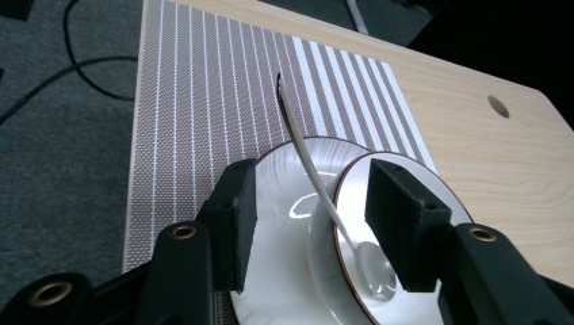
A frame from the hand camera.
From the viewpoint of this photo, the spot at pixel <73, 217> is 73.8 centimetres away.
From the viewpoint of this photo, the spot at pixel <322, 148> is 23.1 centimetres away.
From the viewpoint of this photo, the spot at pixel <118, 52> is 103.5 centimetres away.
